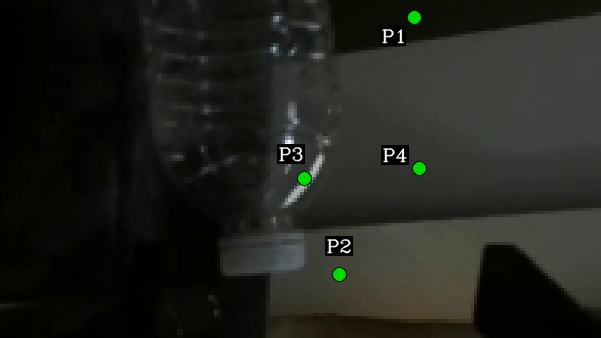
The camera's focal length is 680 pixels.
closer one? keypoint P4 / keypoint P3 keypoint P3
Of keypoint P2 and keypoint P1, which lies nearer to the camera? keypoint P1
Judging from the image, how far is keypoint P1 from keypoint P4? approximately 0.308 m
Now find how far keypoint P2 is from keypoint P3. approximately 0.587 m
